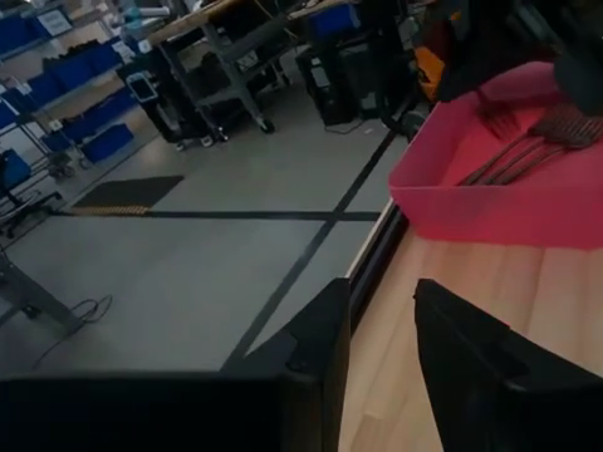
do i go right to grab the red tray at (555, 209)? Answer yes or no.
Yes.

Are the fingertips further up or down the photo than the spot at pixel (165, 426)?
In the photo, the fingertips appear further up.

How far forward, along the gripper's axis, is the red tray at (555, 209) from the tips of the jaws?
0.191 m more.

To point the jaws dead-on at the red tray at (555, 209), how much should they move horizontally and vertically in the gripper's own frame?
Shift 0.139 m to the right and 0.033 m down.

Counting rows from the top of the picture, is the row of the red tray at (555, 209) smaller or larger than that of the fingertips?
The row number is smaller for the red tray at (555, 209).

